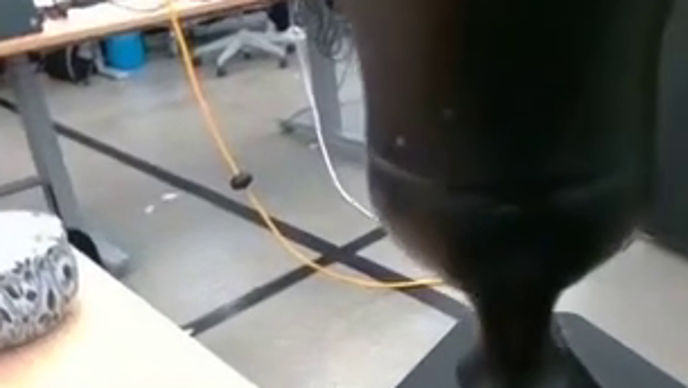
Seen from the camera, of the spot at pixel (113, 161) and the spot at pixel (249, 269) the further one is the spot at pixel (113, 161).
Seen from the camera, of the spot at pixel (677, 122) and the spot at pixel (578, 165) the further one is the spot at pixel (677, 122).
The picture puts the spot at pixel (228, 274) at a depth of 246 cm.
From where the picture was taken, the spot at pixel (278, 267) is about 245 cm away.
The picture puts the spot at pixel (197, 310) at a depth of 228 cm.
